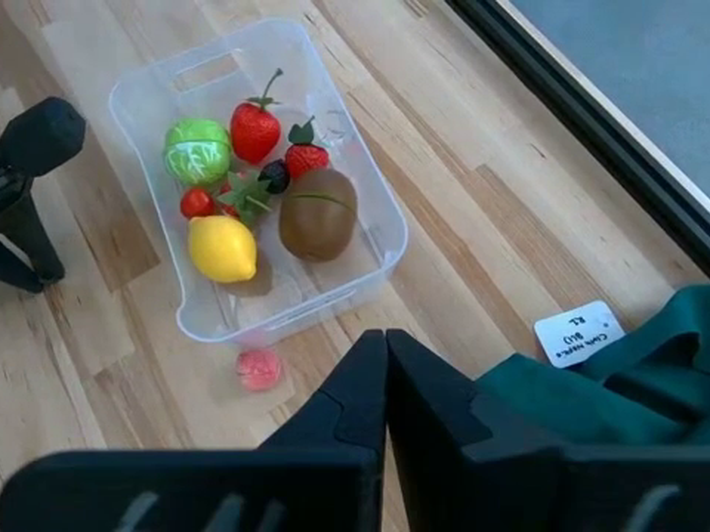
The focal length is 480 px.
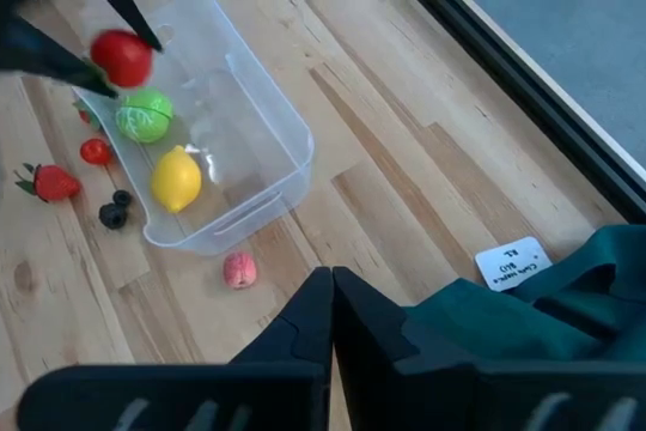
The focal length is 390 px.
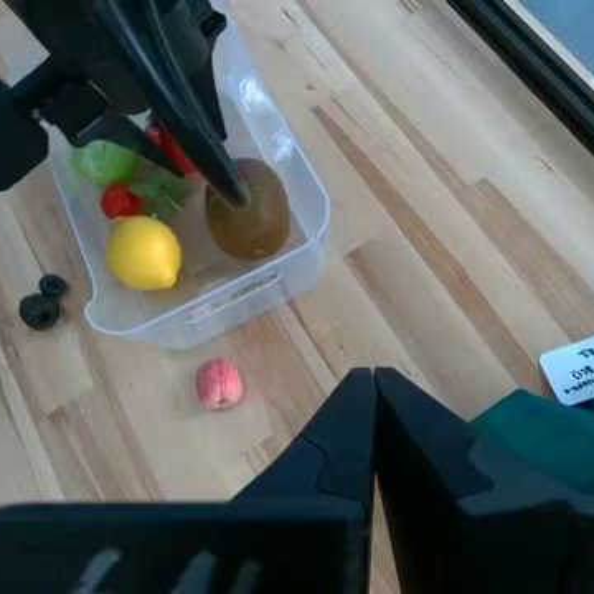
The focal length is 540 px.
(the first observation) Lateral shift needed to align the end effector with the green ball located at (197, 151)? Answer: left by 11.4 cm
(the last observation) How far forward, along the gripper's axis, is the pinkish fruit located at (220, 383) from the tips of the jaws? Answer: 19.4 cm
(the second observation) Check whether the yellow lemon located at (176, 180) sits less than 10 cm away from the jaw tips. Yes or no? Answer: no
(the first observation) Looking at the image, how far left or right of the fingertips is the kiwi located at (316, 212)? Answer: left by 2.5 cm
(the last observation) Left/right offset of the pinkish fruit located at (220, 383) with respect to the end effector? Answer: left by 7.4 cm
